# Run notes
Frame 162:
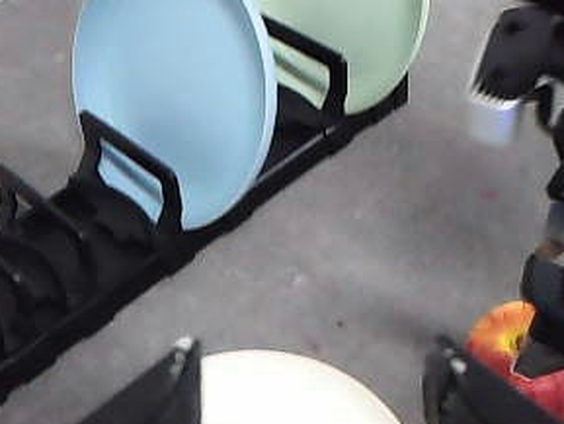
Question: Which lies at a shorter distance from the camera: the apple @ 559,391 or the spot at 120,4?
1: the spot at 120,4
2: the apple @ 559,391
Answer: 2

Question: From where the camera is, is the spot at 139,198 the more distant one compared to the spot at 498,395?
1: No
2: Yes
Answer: 2

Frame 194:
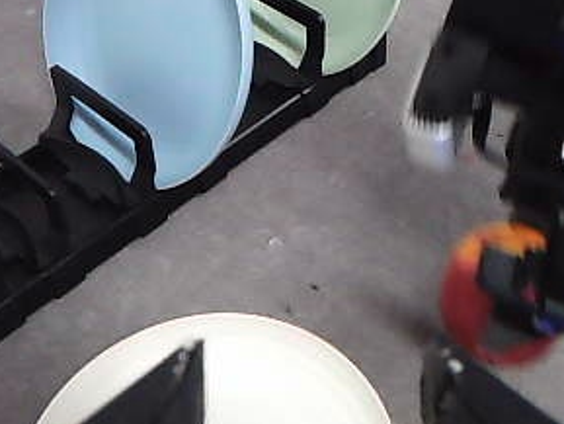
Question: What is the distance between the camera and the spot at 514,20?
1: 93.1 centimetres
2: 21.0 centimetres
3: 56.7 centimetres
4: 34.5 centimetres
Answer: 4

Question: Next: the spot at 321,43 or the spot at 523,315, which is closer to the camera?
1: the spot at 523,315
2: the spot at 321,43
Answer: 1

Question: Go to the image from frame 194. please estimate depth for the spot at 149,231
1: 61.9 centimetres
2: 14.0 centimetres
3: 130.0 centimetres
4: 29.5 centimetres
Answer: 1

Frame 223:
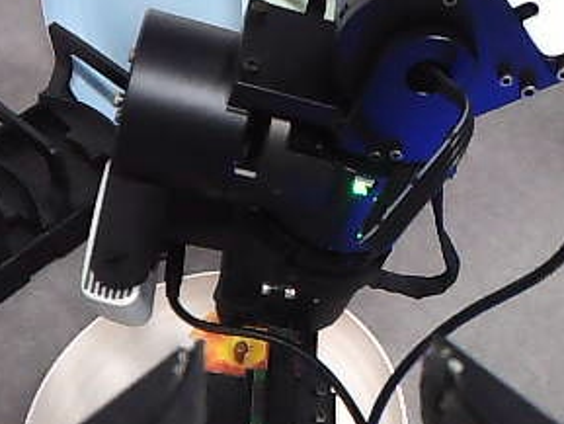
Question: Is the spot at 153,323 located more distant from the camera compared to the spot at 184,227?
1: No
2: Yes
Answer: 2

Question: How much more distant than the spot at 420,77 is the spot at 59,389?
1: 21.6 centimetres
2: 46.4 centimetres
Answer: 1

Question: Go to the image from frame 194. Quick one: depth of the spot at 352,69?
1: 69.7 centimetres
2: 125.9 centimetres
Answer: 1

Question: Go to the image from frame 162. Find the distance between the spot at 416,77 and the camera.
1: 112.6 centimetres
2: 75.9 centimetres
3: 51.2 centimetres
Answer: 2

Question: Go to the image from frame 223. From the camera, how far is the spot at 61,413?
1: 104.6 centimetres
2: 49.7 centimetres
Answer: 2

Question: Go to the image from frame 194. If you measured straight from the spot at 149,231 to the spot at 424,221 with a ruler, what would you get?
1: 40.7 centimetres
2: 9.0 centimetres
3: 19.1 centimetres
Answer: 3

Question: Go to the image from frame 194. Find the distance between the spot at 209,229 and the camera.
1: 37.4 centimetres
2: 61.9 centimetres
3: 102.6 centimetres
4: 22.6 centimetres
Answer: 2

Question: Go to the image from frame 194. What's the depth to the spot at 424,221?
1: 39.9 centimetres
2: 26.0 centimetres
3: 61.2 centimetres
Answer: 3

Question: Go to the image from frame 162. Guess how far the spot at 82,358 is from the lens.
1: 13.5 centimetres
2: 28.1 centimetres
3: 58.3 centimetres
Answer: 3

